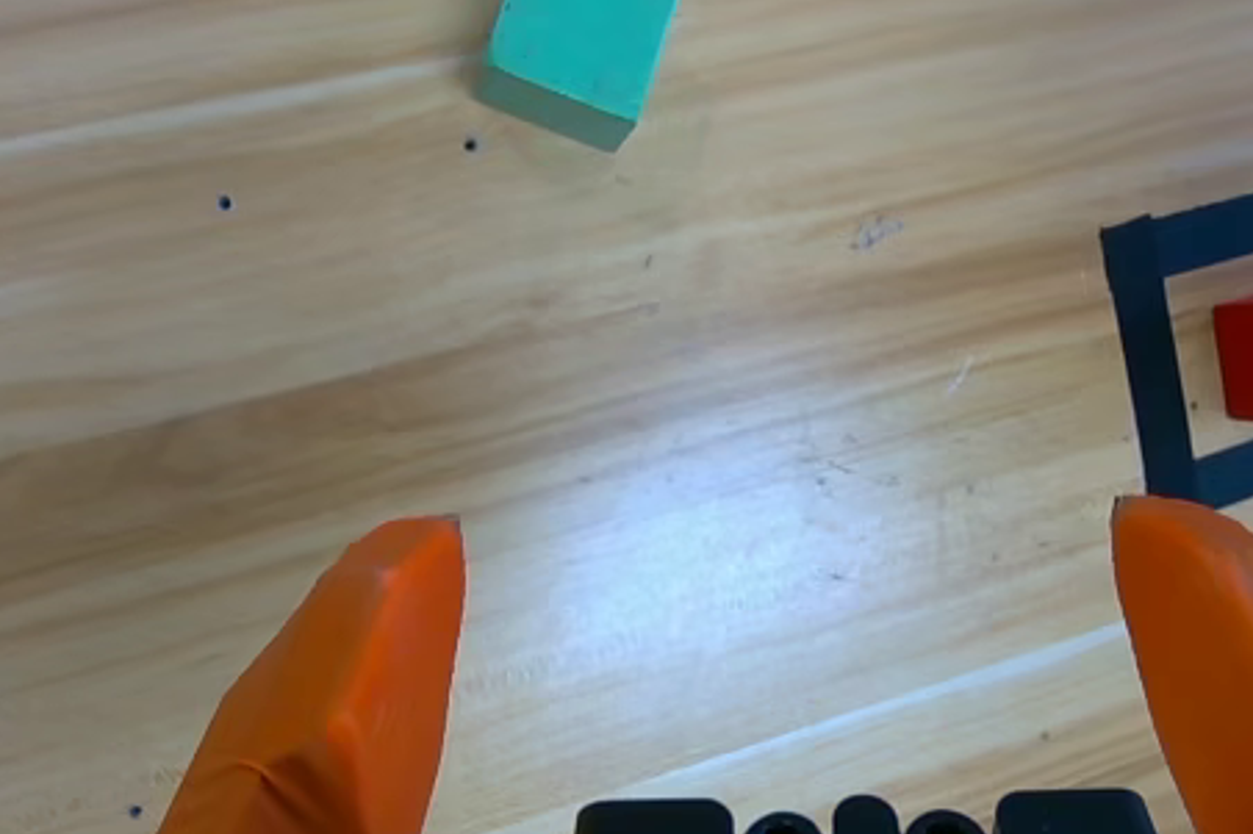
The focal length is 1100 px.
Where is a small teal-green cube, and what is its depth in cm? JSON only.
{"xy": [589, 12], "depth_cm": 26.9}
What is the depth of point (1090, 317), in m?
0.356
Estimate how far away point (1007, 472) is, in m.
0.355
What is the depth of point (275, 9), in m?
0.288
